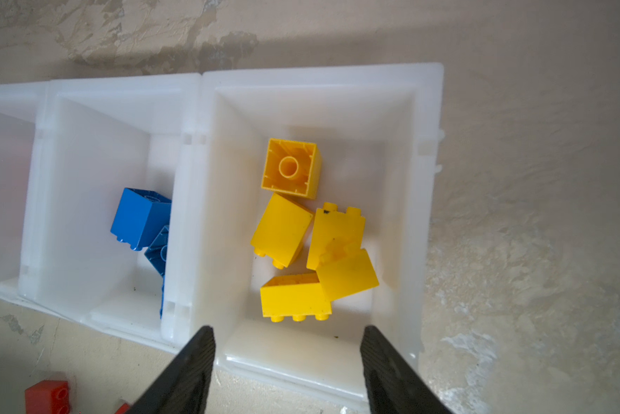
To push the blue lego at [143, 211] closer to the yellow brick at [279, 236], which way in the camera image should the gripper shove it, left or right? right
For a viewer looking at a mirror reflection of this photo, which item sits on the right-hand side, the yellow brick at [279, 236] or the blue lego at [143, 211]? the blue lego
